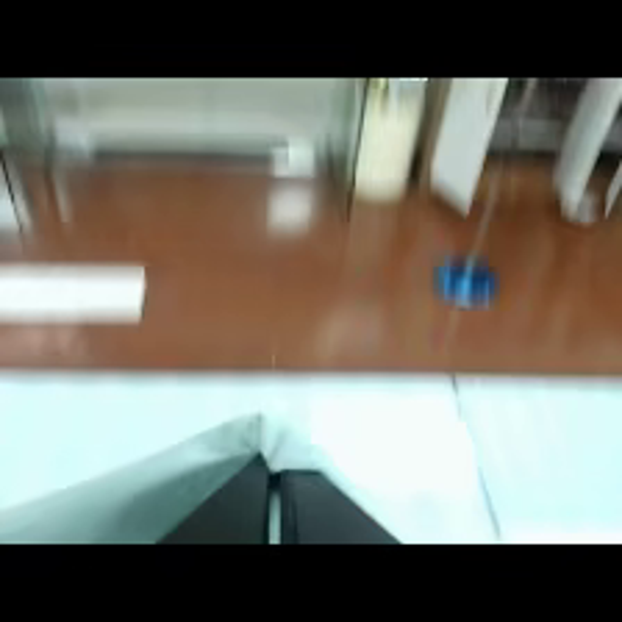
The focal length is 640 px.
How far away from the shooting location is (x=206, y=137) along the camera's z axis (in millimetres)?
1008

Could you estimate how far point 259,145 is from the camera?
1021mm

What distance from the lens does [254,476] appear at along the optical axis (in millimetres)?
171

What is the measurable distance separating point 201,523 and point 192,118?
3.075 feet

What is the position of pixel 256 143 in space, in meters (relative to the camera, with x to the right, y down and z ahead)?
(-0.021, -0.326, 1.018)

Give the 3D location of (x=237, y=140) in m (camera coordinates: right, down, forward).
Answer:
(-0.051, -0.329, 1.014)

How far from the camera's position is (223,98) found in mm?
965

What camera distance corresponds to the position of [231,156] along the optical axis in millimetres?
1026

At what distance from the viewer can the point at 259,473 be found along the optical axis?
17.5 cm

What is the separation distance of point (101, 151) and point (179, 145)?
0.404ft

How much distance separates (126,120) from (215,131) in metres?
0.137

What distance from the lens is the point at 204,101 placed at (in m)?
0.967

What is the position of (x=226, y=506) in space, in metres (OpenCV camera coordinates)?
(-0.010, 0.038, 0.149)

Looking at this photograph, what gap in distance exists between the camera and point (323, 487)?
16.4 cm

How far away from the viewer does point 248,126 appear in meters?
0.998
